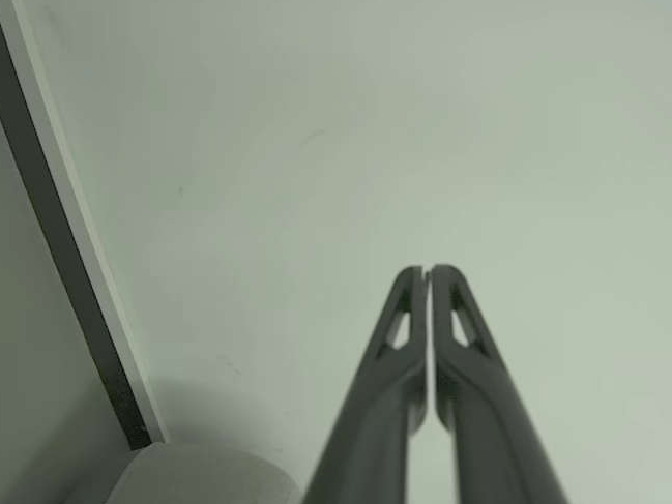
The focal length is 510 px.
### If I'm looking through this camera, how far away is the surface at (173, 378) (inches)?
33.0 inches.

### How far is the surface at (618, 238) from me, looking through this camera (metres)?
0.596 metres.

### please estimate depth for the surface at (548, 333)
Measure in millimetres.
687 millimetres.

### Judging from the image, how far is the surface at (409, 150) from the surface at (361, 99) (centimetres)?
8.0 centimetres.

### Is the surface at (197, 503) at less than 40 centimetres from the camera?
Nope.

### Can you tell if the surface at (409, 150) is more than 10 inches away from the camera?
Yep.

